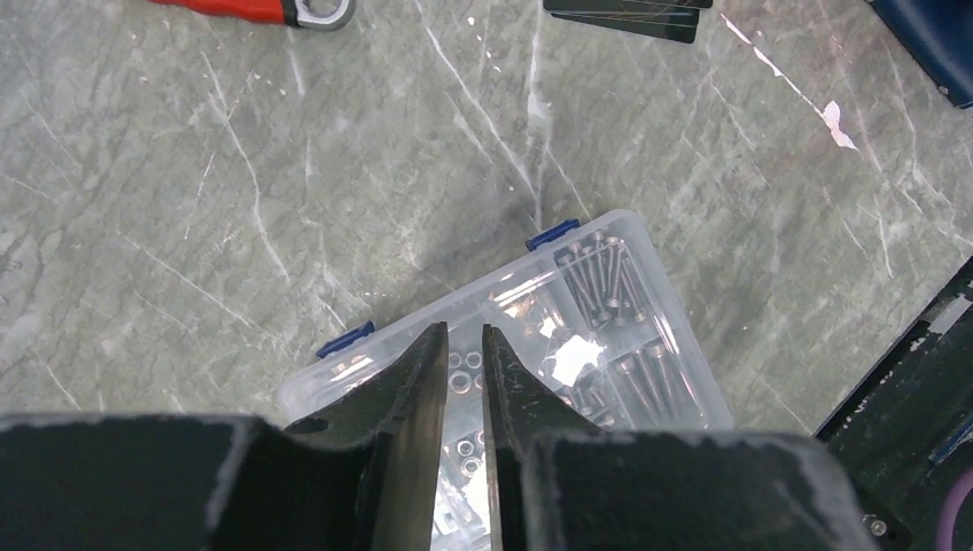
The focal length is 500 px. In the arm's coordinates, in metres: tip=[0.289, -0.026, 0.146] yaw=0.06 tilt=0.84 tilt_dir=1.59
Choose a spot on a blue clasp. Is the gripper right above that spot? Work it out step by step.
Blue clasp: pixel (366, 330)
Where the gripper would land: (464, 302)
Error right in the picture ≈ -0.049 m
Error up in the picture ≈ -0.014 m
Picture right, in the arm's axes = (cos(yaw), sin(yaw)) = (cos(0.06), sin(0.06)) = (0.998, 0.060)
Picture up, in the arm's axes = (-sin(yaw), cos(yaw)) = (-0.060, 0.998)
Move = error right × picture right + error up × picture up = -0.049 × (0.998, 0.060) + (-0.014) × (-0.060, 0.998) = (-0.048, -0.017) m
Target = tip + move = (0.289, -0.026) + (-0.048, -0.017) = (0.241, -0.043) m
Length of the move = √((-0.048)² + (-0.017)²) = 0.051 m
Lined up (within 0.02 m)? 0.051 ≥ 0.02, so no
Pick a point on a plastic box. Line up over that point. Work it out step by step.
Plastic box: pixel (582, 307)
Where the gripper would land: (464, 302)
Error right in the picture ≈ 0.066 m
Error up in the picture ≈ -0.004 m
Picture right, in the arm's axes = (cos(yaw), sin(yaw)) = (cos(0.06), sin(0.06)) = (0.998, 0.060)
Picture up, in the arm's axes = (-sin(yaw), cos(yaw)) = (-0.060, 0.998)
Move = error right × picture right + error up × picture up = 0.066 × (0.998, 0.060) + (-0.004) × (-0.060, 0.998) = (0.066, 0.000) m
Target = tip + move = (0.289, -0.026) + (0.066, 0.000) = (0.355, -0.026) m
Length of the move = √(0.066² + 0.000²) = 0.066 m
Lined up to begin with (within 0.02 m)? 0.066 ≥ 0.02, so no
